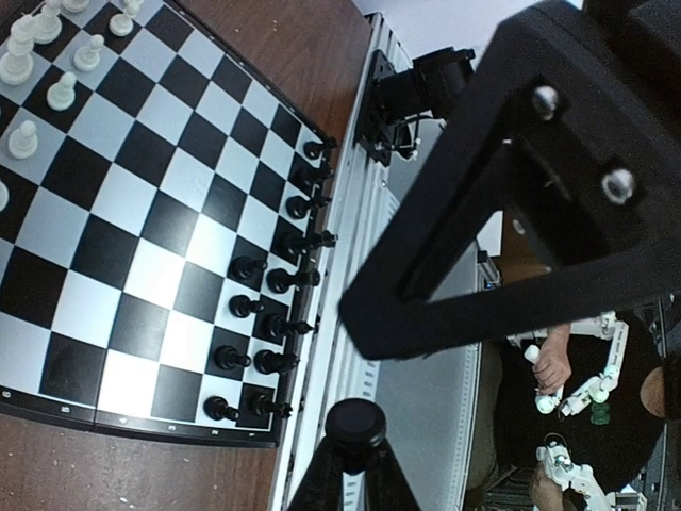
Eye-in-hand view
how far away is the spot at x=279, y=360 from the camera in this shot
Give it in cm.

23.1 cm

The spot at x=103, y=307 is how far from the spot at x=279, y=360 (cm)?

11.8 cm

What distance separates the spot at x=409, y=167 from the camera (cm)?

51.8 cm

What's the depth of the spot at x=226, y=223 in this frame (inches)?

8.9 in

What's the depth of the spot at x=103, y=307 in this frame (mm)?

154 mm

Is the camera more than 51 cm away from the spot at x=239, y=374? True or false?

false

